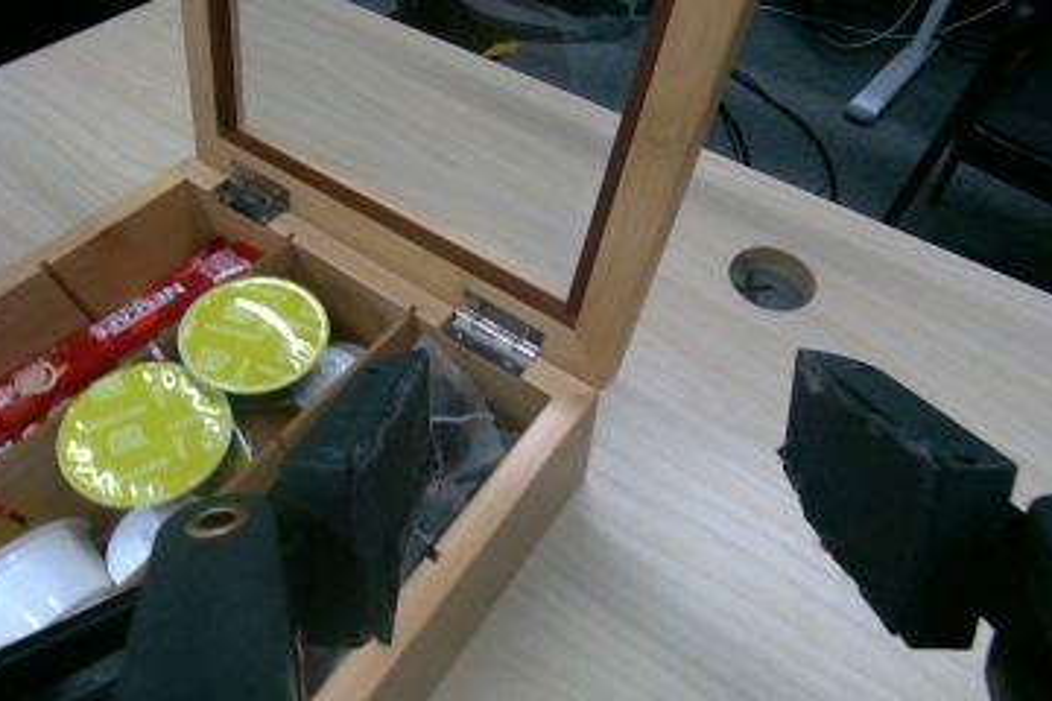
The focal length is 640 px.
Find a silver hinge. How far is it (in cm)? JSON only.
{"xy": [480, 328], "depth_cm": 24.6}
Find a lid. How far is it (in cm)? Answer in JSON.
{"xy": [144, 436], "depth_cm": 21.9}
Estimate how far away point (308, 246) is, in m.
0.267
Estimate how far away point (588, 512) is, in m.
0.282
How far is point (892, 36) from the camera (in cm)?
170.6
